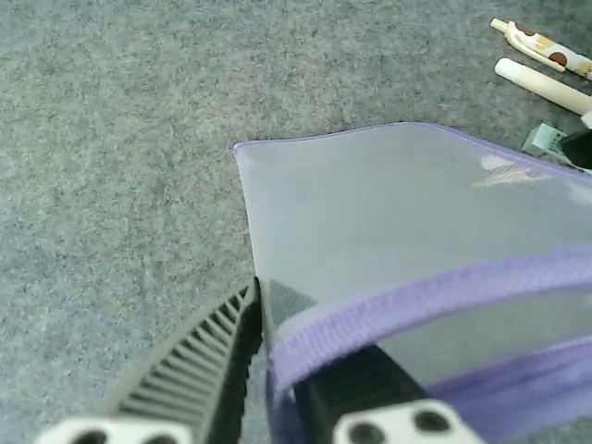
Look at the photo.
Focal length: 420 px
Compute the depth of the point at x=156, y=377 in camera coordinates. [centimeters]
Looks like 8.6 centimeters.
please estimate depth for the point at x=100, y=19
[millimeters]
The point at x=100, y=19 sits about 312 millimeters away.
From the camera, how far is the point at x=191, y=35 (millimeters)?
The camera is 306 millimeters from the point at x=191, y=35.
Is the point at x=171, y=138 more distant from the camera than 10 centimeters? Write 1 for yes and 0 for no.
1
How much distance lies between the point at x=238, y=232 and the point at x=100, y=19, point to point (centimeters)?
Approximately 19.4 centimeters.
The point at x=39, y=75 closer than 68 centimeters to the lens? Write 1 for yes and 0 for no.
1
